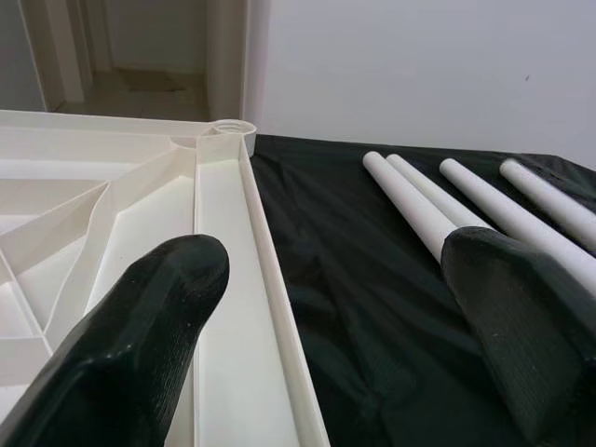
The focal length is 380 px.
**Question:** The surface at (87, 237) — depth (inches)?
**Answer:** That's 9.0 in.

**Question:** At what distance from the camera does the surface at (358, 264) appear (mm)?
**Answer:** Somewhere near 294 mm.

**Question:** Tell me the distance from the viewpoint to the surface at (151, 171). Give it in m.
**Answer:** 0.311 m from the camera.

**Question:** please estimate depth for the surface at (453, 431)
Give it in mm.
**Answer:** 187 mm or so.

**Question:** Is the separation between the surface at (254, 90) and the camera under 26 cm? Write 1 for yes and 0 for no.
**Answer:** 0

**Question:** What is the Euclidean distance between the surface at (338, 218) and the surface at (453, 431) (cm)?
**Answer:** Looks like 19.9 cm.

